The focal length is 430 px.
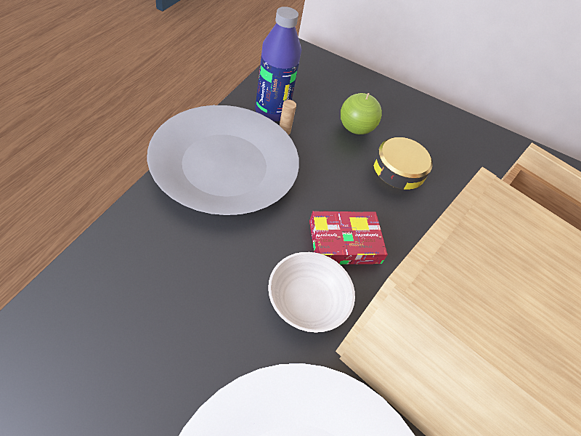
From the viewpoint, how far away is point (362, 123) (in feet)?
2.211

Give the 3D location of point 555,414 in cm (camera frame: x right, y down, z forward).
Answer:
(18.8, 13.9, 30.4)

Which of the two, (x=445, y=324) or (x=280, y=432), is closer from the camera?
(x=445, y=324)

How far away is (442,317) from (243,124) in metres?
0.443

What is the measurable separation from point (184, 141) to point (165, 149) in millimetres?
34

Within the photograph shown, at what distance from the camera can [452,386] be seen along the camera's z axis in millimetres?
369

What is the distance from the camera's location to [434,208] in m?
0.644

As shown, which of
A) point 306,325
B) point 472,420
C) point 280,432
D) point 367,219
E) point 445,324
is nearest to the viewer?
point 445,324

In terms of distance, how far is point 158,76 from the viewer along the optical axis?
2.040 metres

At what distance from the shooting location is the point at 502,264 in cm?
37.7

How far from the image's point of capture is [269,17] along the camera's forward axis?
250.3 cm

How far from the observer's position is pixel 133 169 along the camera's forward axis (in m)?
1.688

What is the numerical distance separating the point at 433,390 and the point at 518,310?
0.107 metres

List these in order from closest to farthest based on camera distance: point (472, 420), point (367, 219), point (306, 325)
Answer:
point (472, 420) < point (306, 325) < point (367, 219)

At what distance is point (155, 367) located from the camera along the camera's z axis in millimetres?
448

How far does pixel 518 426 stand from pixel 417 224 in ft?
1.054

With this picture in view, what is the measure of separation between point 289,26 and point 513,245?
40.1 centimetres

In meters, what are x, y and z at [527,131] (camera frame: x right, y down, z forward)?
(0.468, -0.170, 0.847)

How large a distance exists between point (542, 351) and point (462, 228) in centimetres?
11.8

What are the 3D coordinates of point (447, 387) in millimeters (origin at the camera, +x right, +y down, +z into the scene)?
(137, 148, 375)

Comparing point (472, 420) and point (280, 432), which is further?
point (280, 432)

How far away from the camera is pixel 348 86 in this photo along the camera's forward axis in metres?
0.791
